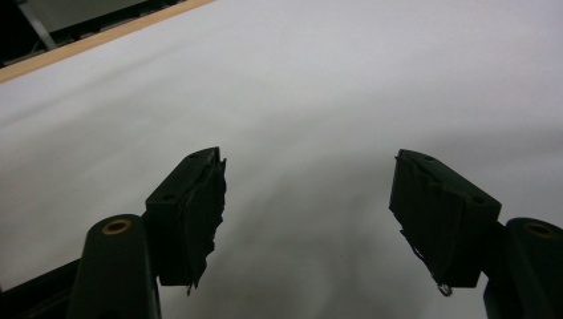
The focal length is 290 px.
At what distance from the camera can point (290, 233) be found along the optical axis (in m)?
0.18

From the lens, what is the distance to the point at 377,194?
0.628 ft

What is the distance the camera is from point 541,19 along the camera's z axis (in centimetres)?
34.4

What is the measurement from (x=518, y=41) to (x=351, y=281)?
0.34 m

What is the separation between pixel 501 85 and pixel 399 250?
0.20 metres

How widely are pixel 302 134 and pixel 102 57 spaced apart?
28.3 cm

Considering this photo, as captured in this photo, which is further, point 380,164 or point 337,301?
point 380,164

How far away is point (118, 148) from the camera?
0.24m

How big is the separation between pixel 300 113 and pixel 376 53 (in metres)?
0.13

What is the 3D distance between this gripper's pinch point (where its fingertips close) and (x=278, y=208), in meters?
0.08

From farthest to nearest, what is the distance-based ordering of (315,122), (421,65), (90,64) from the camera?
1. (90,64)
2. (421,65)
3. (315,122)

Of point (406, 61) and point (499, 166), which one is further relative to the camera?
point (406, 61)

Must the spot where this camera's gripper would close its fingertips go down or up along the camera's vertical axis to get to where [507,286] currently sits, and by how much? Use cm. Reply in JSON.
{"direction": "down", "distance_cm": 2.1}

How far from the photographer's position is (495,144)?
215 millimetres

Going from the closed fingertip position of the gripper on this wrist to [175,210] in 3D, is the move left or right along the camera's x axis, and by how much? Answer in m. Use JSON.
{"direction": "left", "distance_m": 0.036}

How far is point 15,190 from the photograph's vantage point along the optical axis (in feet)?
0.71

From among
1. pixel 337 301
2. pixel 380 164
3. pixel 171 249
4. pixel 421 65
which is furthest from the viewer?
pixel 421 65

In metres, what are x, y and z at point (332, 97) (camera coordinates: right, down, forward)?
(0.048, -0.057, 0.266)

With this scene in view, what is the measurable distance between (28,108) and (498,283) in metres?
0.39

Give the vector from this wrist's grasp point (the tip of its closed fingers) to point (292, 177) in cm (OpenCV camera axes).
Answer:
(-0.2, 0.7, 9.4)

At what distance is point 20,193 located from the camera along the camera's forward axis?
0.21m

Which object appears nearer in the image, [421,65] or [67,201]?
[67,201]

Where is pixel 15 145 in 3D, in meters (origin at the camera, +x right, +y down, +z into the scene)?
(-0.233, -0.012, 0.251)

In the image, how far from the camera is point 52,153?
0.24 metres

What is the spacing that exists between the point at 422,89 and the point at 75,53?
0.42m

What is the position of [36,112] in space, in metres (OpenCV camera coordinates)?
(-0.242, -0.046, 0.283)

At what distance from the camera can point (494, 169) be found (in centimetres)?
19.9
